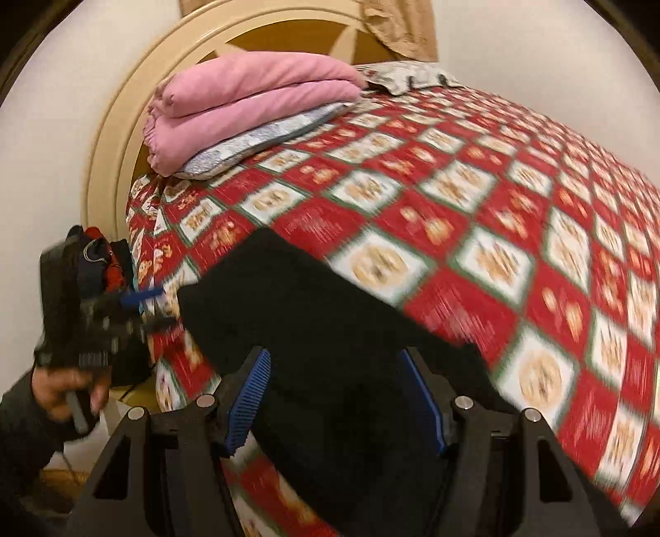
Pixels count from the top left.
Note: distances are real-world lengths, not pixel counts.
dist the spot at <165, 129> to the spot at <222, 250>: 31.4 centimeters
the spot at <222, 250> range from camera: 30.0 centimeters
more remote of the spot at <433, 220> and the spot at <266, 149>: the spot at <266, 149>
